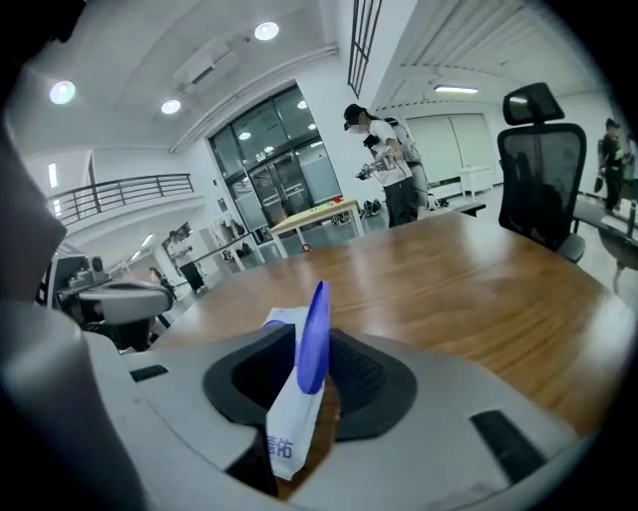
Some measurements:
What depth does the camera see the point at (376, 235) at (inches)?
18.1 in, roughly.

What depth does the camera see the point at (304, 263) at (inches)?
18.4 in, roughly.

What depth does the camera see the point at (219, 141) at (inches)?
145.9 in, roughly.

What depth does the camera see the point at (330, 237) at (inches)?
128.5 in, roughly.

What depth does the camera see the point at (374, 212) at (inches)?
133.5 in, roughly.

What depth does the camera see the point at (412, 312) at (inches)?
6.9 in, roughly.

